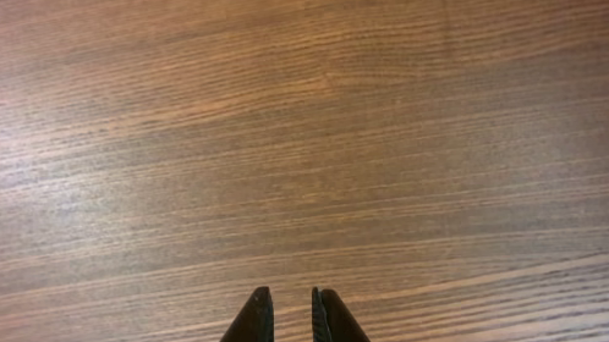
Order pixel (358, 340) and pixel (334, 243) by distance to the camera: which is closest? Tell me briefly. -> It looks like pixel (358, 340) is nearer.
Compute the norm of the vector from pixel (16, 150) to pixel (544, 230). Tell me briefly. -> ~12.5 inches
Range to pixel (7, 209)? Tell me briefly. -> Looks like 9.4 inches.
Tell me the distance from the viewpoint to pixel (16, 150). Tell me briefly. -> About 9.4 inches from the camera.
